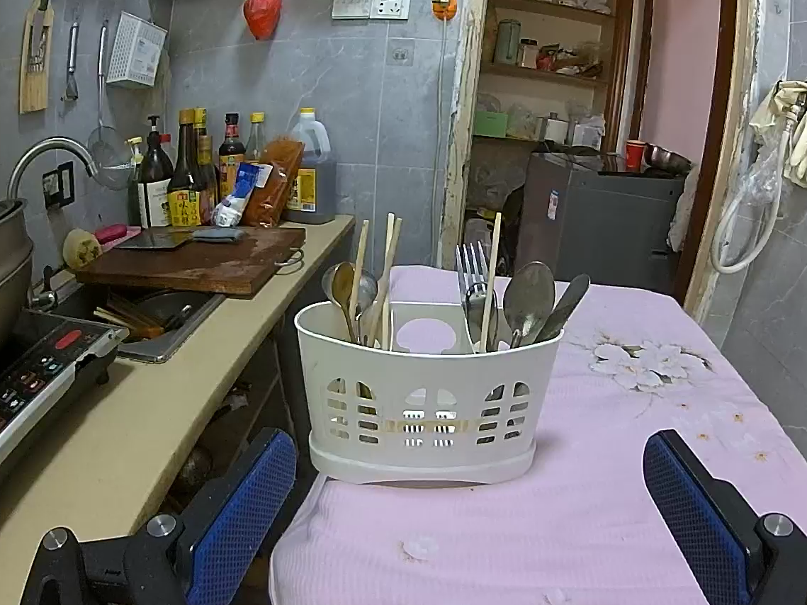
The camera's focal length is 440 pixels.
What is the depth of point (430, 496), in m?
0.31
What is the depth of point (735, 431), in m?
0.40
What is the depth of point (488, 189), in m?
2.12
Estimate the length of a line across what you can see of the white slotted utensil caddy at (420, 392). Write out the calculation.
True span: about 17.2 cm
Endpoints: (306, 392), (545, 394)
Span in pixels = sqrt((545 - 306)^2 + (394 - 392)^2) = 239 px
